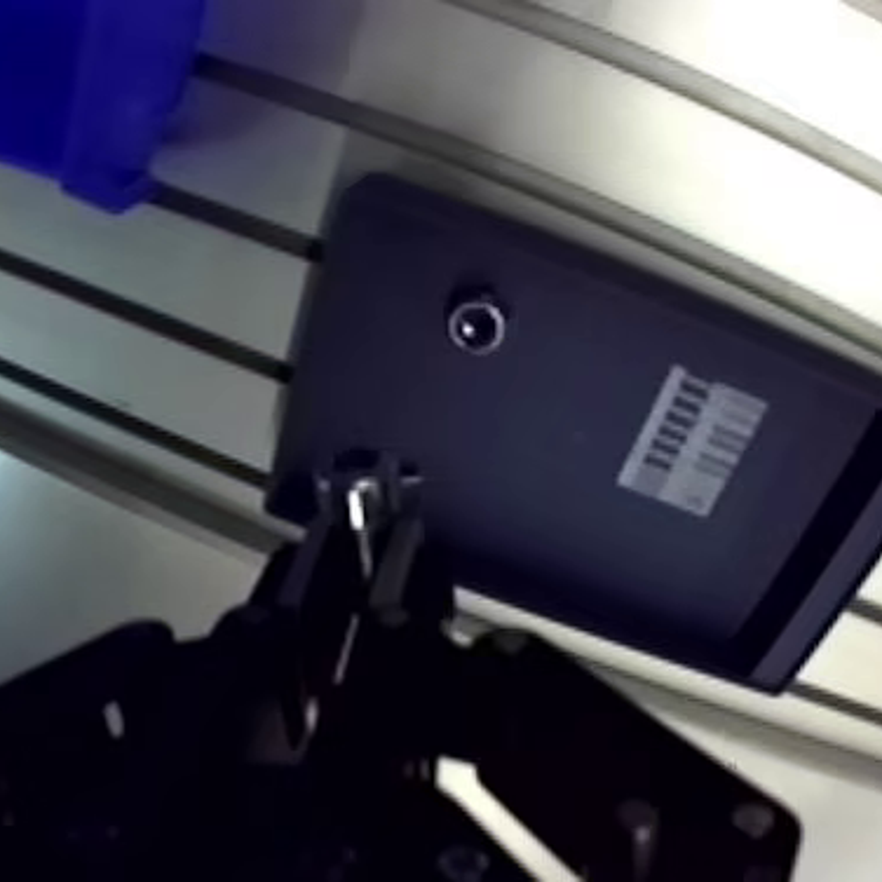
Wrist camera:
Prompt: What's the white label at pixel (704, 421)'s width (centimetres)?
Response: 3.7 cm

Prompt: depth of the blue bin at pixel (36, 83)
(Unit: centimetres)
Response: 26.8 cm

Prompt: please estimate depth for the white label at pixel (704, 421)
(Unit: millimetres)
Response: 305 mm

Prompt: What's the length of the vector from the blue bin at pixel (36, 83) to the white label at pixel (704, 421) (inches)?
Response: 10.6 in

